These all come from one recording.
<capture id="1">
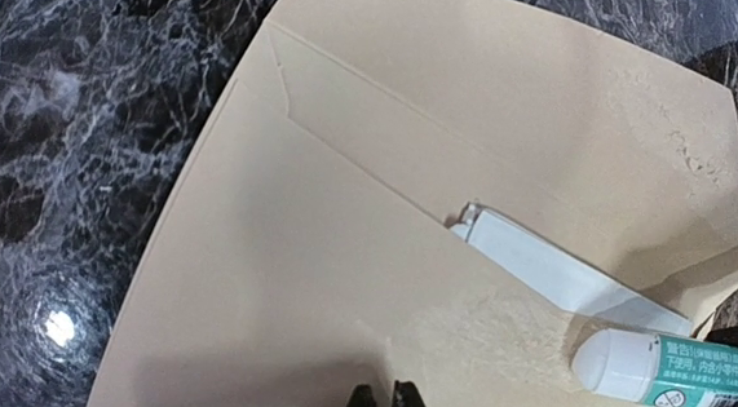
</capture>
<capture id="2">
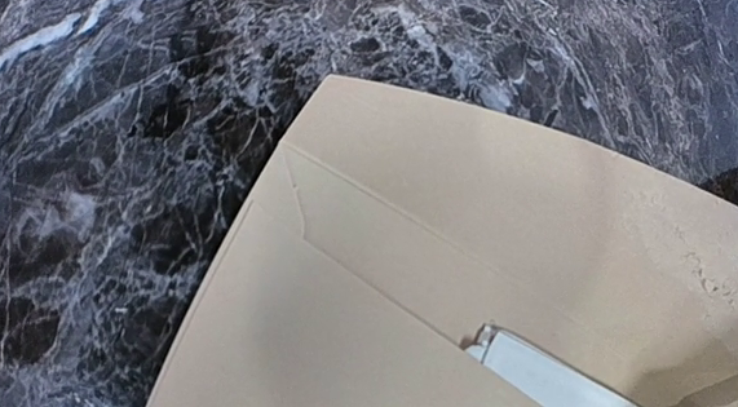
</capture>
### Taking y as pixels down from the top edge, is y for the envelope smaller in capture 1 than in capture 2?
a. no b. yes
b

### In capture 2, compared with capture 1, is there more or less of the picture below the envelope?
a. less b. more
a

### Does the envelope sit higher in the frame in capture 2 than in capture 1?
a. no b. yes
a

